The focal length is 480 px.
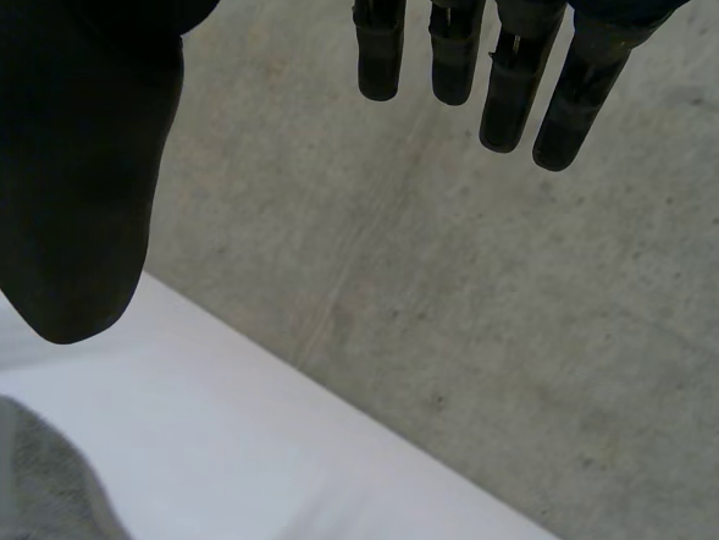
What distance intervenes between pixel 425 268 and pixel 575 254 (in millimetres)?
195

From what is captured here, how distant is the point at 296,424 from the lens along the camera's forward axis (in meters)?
0.576

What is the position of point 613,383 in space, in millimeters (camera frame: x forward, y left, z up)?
(597, -317, -141)

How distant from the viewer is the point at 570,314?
0.613 meters

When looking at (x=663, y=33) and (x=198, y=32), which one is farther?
(x=198, y=32)

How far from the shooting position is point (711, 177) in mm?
561

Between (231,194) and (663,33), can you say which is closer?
(663,33)

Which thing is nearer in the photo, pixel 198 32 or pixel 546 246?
pixel 546 246

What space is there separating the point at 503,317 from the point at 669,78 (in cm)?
35.3

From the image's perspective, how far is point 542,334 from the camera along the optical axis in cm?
62.4

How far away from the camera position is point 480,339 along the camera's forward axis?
25.62 inches

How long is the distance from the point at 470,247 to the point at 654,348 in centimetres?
25.5

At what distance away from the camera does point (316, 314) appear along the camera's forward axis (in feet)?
2.397

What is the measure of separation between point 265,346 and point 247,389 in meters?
0.155

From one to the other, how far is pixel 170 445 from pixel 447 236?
42.6 cm

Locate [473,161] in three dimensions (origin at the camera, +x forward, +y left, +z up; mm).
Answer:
(654, -154, 147)

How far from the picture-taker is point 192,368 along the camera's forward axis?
591mm

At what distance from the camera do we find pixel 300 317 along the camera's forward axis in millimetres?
739

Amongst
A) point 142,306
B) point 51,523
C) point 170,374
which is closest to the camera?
point 51,523

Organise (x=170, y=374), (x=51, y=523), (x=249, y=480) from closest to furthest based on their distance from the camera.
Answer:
(x=51, y=523) → (x=249, y=480) → (x=170, y=374)

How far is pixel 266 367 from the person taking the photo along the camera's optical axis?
69.4cm

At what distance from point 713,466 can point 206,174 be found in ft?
2.657

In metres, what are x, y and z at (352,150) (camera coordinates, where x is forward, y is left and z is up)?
(0.711, 0.011, 0.176)
